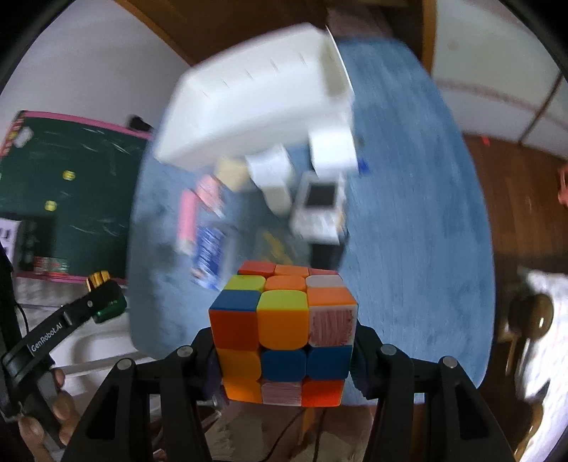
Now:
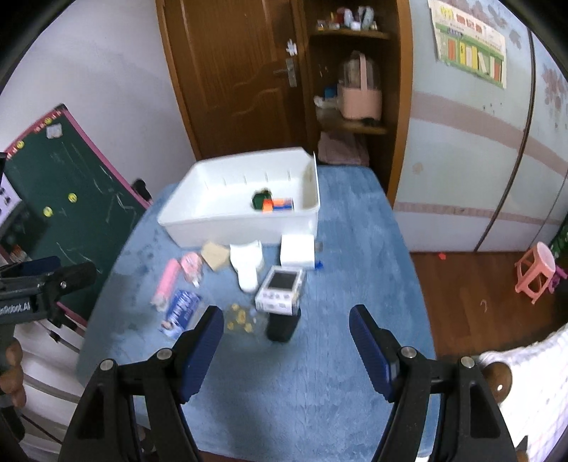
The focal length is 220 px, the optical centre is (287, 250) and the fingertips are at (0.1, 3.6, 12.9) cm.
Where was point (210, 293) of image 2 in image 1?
[237, 223]
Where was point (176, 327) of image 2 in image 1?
[209, 275]
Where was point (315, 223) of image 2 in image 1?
[349, 112]
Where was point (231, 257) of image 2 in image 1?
[251, 172]
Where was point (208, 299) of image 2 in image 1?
[236, 233]
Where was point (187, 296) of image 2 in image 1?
[212, 235]
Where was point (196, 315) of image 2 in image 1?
[228, 257]
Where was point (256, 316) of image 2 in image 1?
[296, 247]
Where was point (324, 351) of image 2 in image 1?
[379, 279]
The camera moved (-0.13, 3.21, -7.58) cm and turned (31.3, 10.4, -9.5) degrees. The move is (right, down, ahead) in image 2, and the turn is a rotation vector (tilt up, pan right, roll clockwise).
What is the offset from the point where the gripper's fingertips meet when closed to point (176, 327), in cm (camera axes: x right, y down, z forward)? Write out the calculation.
Match in image 1: (209, 275)
Lens distortion: too large to triangulate
Depth ≈ 27.6 cm
Right of the camera ≈ -16.0 cm
Down from the camera ≈ 11.0 cm
From the fingertips = (right, down, depth) − fingertips = (-16.0, 11.0, 27.6) − (0.1, 3.6, 12.9) = (-16.1, 7.4, 14.7) cm
Would closing now pinch that exact spot? no
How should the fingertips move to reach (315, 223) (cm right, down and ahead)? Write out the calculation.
Match in image 1: (349, 112)
Lens distortion: too large to triangulate
Depth ≈ 35.5 cm
Right of the camera ≈ 4.5 cm
Down from the camera ≈ -4.6 cm
From the fingertips = (right, down, depth) − fingertips = (4.5, -4.6, 35.5) − (0.1, 3.6, 12.9) = (4.4, -8.2, 22.6) cm
Would closing now pinch that exact spot? no
